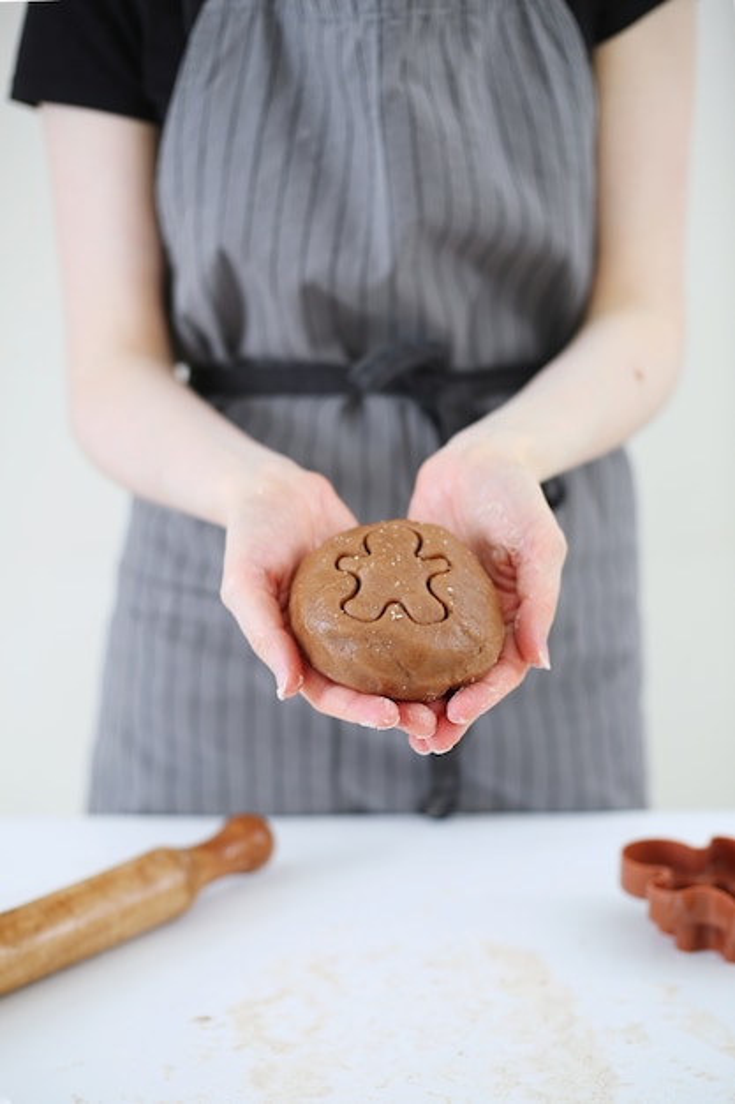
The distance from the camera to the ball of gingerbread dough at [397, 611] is 1.03 meters.
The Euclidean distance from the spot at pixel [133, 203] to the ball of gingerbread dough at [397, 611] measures 0.41 meters.
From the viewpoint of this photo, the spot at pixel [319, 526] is 1.13 meters away.
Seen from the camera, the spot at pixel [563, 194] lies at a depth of 1.28 meters.
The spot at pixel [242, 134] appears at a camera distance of 1.24 meters.
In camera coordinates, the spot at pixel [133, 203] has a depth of 1.28 meters.
